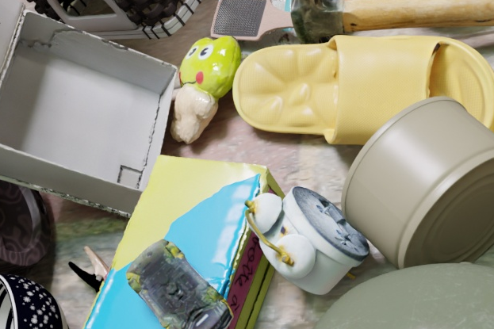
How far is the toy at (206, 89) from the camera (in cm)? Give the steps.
Opposite edges: (223, 36), (185, 144)
True span ≈ 11.8 cm
Span in pixels = √((223 − 185)² + (144 − 36)²) = 114 px
Focal length ≈ 730 px
Distance = focal length × true span ÷ span in pixels = 730 × 11.8 ÷ 114 = 75.6 cm
